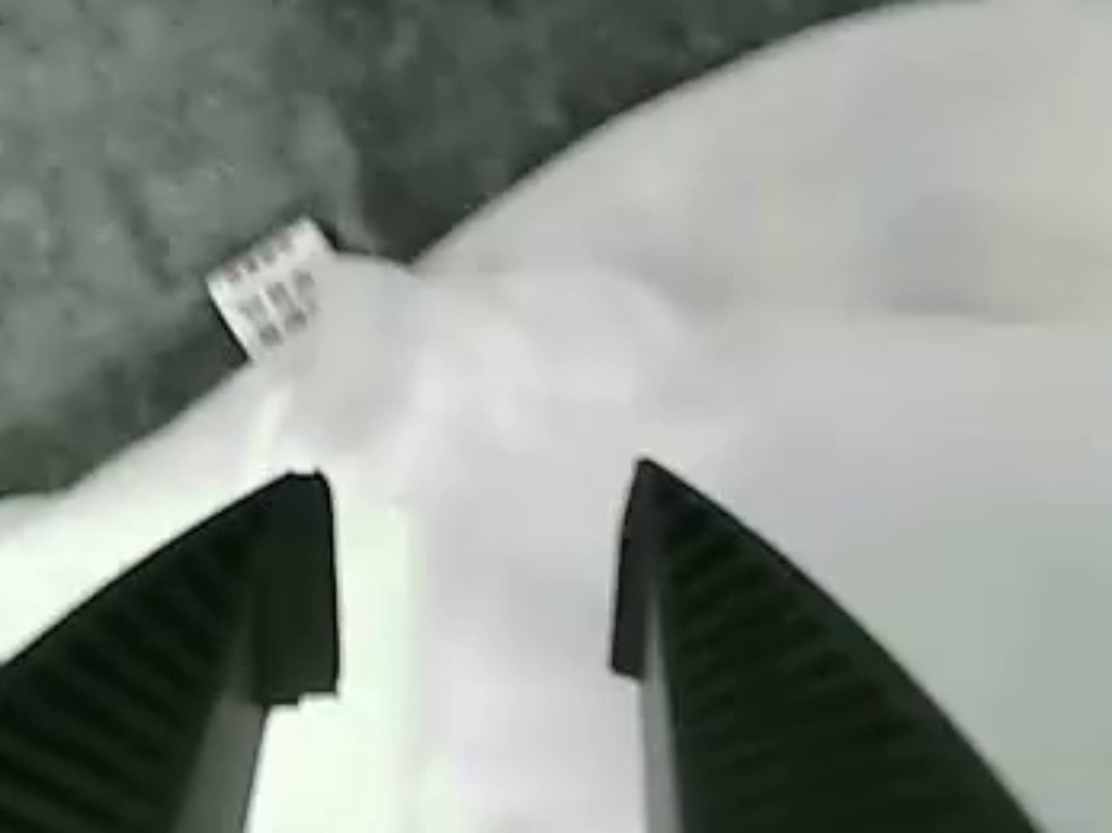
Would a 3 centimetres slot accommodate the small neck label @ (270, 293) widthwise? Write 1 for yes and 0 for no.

1

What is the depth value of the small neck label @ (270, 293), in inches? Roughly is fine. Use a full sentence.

The small neck label @ (270, 293) appears at a camera distance of 6 inches.

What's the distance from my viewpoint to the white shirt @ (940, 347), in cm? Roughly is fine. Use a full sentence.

The white shirt @ (940, 347) is at a depth of 16 centimetres.

